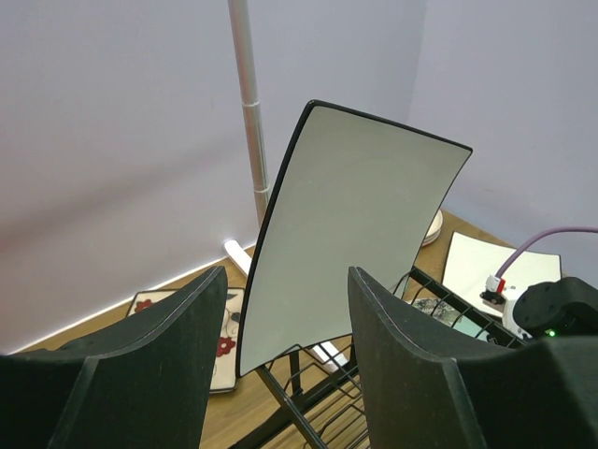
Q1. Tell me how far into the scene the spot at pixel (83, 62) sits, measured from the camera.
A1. 48.7 cm

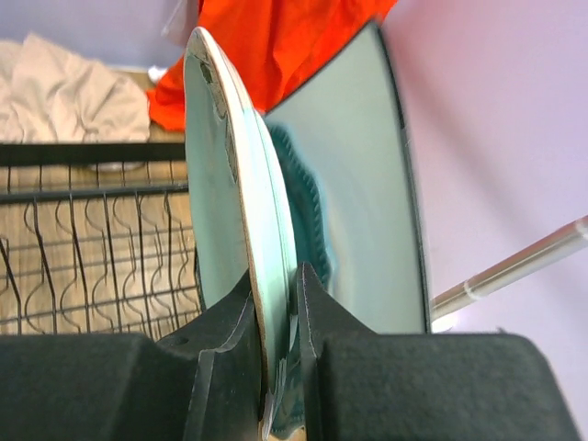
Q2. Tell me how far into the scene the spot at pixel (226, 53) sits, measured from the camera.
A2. 55.3 cm

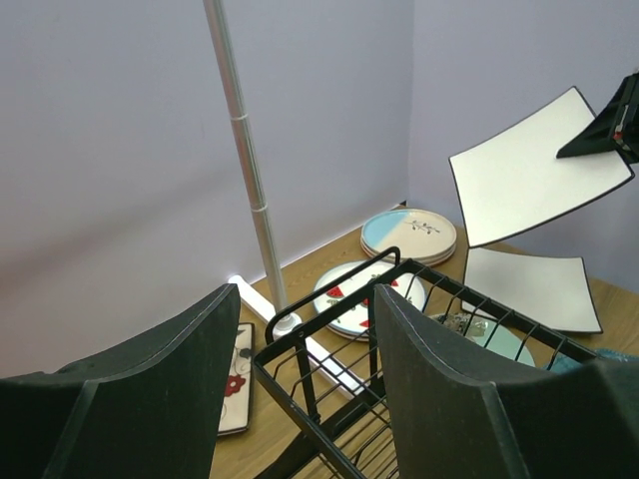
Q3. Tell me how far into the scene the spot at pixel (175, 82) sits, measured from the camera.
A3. 58.7 cm

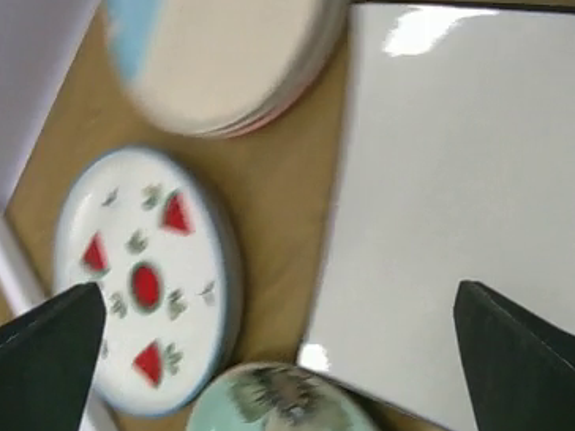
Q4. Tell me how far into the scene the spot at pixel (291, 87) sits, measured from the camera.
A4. 37.4 cm

